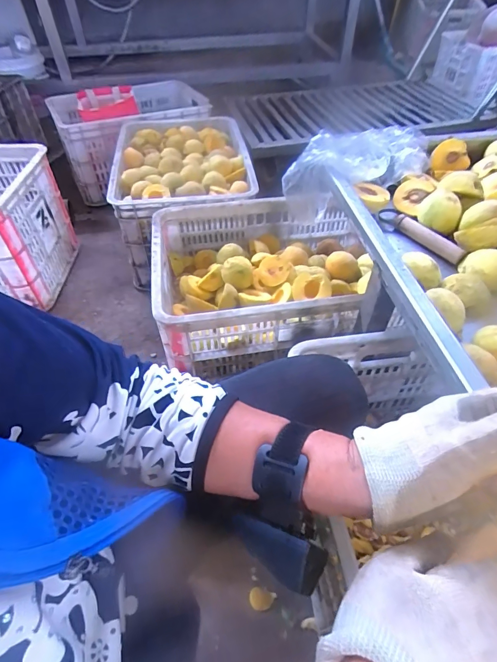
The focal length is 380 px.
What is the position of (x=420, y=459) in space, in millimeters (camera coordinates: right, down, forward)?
(98, 73, 214)

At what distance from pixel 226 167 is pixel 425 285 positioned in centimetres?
76.4

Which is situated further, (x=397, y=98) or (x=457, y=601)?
(x=397, y=98)

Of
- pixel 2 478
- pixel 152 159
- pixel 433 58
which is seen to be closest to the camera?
pixel 2 478

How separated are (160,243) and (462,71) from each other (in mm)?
2071

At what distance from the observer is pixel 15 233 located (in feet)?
2.934

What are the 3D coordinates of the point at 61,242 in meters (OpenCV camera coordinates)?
(-0.565, -0.269, 1.135)

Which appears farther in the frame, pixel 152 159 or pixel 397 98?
pixel 397 98

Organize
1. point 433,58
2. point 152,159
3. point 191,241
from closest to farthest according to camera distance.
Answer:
point 191,241 → point 152,159 → point 433,58

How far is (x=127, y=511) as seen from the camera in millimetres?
236

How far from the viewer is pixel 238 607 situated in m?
0.584

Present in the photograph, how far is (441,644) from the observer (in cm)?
17.6

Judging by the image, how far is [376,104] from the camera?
1.981 m

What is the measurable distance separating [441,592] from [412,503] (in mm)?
42

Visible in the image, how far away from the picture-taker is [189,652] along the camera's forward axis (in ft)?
1.823

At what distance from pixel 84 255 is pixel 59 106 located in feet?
2.717

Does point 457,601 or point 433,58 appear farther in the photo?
point 433,58

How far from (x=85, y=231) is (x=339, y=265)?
98.9 centimetres

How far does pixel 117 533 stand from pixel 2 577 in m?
0.068

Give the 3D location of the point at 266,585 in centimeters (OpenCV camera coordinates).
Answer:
(2.9, 40.3, 59.5)

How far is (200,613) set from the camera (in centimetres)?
58.4

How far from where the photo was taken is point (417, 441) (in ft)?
0.722

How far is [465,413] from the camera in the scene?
9.16 inches
